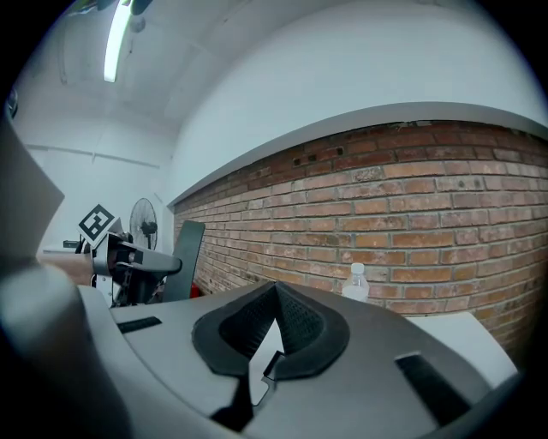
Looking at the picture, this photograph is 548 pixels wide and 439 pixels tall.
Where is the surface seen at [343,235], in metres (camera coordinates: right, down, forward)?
(0.252, 0.061, 0.435)

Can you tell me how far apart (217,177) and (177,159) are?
1354 mm

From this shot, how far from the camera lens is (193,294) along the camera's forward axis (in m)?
0.957

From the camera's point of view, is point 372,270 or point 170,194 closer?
point 372,270

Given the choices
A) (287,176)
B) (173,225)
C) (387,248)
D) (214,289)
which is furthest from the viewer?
(173,225)

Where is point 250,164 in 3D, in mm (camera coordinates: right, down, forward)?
(-150, -341, 767)

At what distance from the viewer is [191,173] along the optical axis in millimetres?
1057

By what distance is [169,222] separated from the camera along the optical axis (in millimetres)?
1904

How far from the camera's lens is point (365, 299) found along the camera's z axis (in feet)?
0.839

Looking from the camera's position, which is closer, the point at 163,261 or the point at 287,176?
the point at 163,261

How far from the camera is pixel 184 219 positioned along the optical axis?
151.0 centimetres

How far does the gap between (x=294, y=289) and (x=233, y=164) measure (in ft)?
2.428

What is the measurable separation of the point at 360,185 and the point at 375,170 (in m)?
0.079

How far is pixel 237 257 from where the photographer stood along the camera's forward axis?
780 millimetres

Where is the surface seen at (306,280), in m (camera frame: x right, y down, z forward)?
(0.137, 0.261, 0.504)

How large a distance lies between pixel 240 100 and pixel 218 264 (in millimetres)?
1181

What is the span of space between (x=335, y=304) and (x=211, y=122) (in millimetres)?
1381

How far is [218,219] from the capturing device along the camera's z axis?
0.946 meters

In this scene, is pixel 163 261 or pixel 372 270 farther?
pixel 372 270

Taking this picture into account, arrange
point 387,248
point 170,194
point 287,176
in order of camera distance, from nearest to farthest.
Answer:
point 387,248 → point 287,176 → point 170,194

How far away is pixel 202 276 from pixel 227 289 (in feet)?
1.453

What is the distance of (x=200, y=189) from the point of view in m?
1.216

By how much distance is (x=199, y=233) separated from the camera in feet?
0.762
